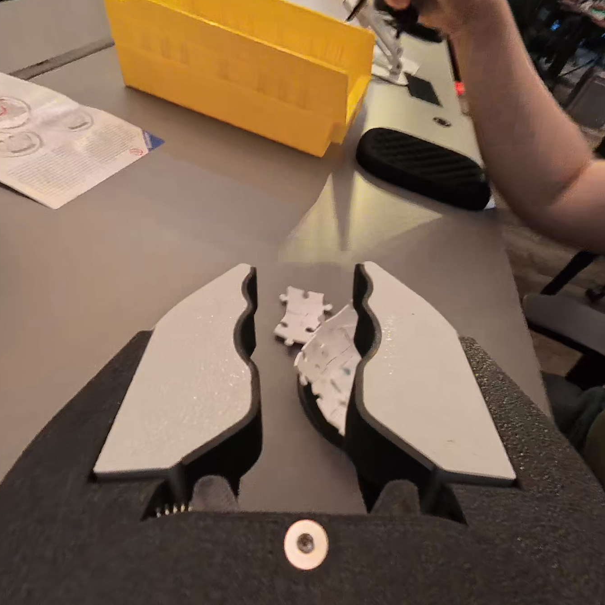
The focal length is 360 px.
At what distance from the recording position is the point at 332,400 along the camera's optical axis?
228 millimetres

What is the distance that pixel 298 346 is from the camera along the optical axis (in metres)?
0.266

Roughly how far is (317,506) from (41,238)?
0.882 feet

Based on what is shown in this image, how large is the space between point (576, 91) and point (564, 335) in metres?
4.237

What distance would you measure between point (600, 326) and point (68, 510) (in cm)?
68.9

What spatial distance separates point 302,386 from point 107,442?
0.566ft

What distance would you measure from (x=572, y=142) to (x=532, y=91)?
0.283 feet

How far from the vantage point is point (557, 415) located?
1.412ft

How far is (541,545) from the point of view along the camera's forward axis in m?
0.054

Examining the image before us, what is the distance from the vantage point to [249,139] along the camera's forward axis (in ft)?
1.432

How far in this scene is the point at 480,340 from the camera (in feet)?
1.022

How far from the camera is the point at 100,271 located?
267mm

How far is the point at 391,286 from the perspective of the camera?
0.368 ft

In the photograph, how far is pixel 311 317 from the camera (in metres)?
0.282

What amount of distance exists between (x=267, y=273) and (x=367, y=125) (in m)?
0.371

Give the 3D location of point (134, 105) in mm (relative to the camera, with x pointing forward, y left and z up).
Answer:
(424, 197, 234)

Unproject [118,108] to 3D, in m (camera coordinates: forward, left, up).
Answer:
(0.412, 0.209, 0.223)

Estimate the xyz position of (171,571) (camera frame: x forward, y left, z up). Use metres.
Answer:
(0.048, 0.017, -0.034)
